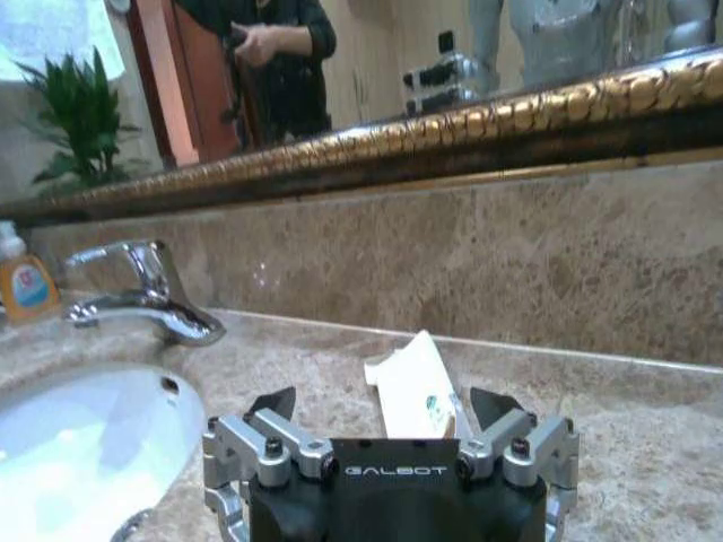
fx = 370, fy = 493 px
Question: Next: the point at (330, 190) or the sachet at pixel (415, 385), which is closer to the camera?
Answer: Of the point at (330, 190) and the sachet at pixel (415, 385), the shallower in depth is the sachet at pixel (415, 385).

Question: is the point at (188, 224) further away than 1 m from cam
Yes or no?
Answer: No

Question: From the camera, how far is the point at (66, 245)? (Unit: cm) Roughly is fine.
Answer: From where the picture was taken, the point at (66, 245) is about 90 cm away.

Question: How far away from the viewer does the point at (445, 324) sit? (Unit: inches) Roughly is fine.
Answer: Seen from the camera, the point at (445, 324) lies at a depth of 16 in.

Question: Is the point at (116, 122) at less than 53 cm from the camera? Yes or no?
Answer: No

